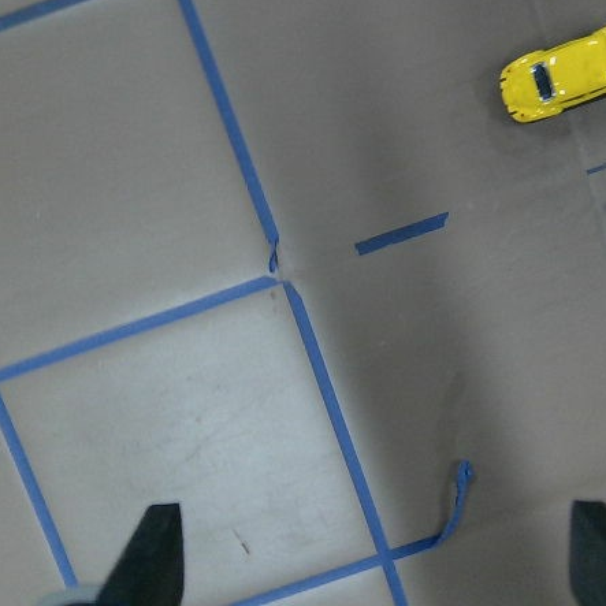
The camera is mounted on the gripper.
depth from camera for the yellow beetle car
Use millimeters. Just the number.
440

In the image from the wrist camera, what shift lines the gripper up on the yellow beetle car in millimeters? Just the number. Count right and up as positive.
[+139, +165]

